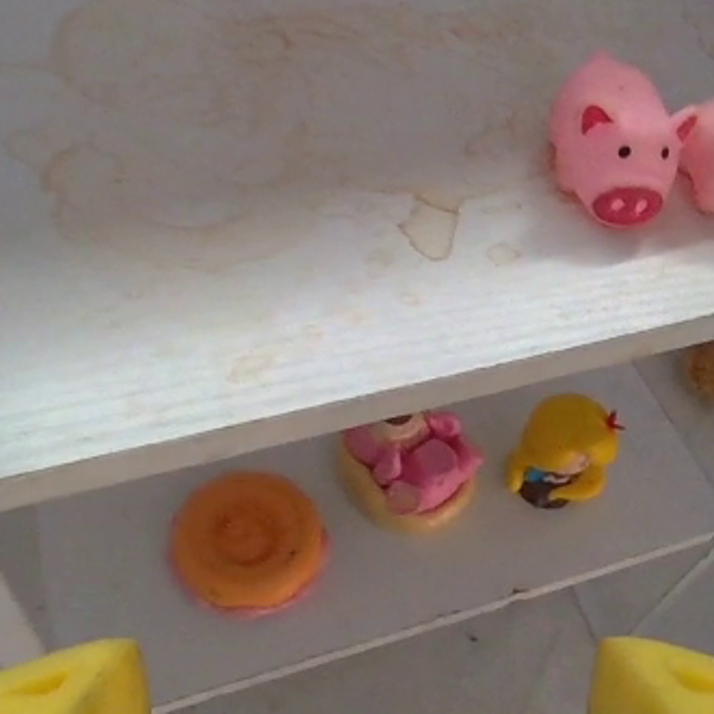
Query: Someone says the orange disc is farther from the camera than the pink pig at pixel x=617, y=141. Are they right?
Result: yes
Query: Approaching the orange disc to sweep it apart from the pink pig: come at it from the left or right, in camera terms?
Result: right
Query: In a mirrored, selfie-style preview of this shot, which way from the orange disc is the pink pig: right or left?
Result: left
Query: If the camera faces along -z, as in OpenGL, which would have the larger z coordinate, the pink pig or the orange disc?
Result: the pink pig
